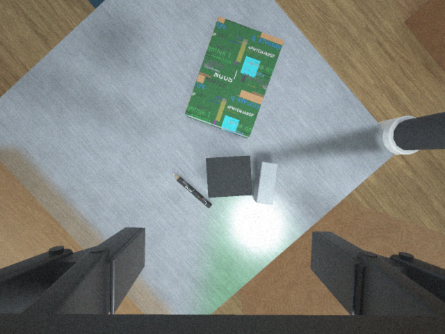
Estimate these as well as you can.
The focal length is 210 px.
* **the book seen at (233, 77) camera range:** 455 mm
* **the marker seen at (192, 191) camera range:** 486 mm
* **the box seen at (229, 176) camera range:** 408 mm
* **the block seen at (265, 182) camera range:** 453 mm
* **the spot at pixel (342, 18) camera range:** 1323 mm
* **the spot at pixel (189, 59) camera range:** 487 mm
